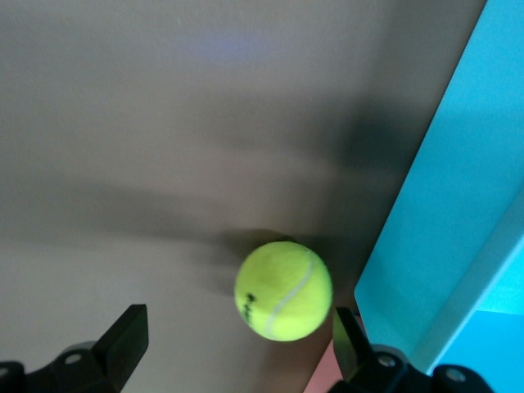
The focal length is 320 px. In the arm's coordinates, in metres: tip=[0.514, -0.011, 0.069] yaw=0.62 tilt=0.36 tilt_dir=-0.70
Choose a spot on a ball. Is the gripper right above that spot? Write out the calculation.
Ball: pixel (283, 289)
Going straight down, the gripper lands at: (238, 237)
Offset right in the image: about 0.025 m
Offset up in the image: about -0.005 m
Image right, in the arm's axes = (cos(yaw), sin(yaw)) = (cos(0.62), sin(0.62)) = (0.814, 0.581)
Image up, in the arm's axes = (-sin(yaw), cos(yaw)) = (-0.581, 0.814)
Move = offset right * image right + offset up * image up = 0.025 * (0.814, 0.581) + (-0.005) * (-0.581, 0.814) = (0.023, 0.010) m
New position = tip + move = (0.514, -0.011) + (0.023, 0.010) = (0.537, -0.001) m
Distance to move = sqrt(0.023^2 + 0.010^2) = 0.025 m
Lined up (within 0.02 m)? 0.025 >= 0.02, so no
